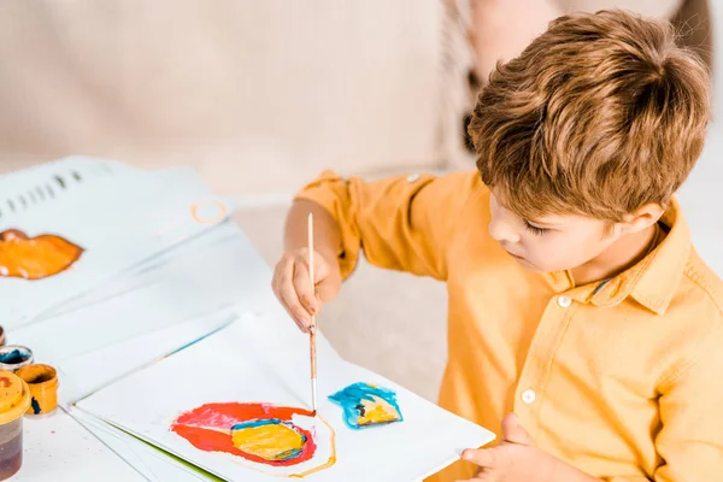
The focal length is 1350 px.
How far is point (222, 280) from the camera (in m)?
1.27
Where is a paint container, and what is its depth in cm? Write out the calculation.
Position in the image: (40, 387)
Edge pixels: (35, 364), (47, 412)
Apparent size = √((47 − 35)² + (412 − 364)²) = 49 px
True size ≈ 3.9 cm
Distance from the camera = focal length × true size / apparent size = 1350 × 3.9 / 49 = 107.4 cm
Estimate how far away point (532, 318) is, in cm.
122.3
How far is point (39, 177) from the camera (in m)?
1.35
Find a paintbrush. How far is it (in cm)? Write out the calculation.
Position in the image: (313, 318)
Edge pixels: (309, 215), (313, 415)
Apparent size = √((313 − 309)² + (415 − 215)²) = 200 px
True size ≈ 16.4 cm
Distance from the camera = focal length × true size / apparent size = 1350 × 16.4 / 200 = 110.7 cm
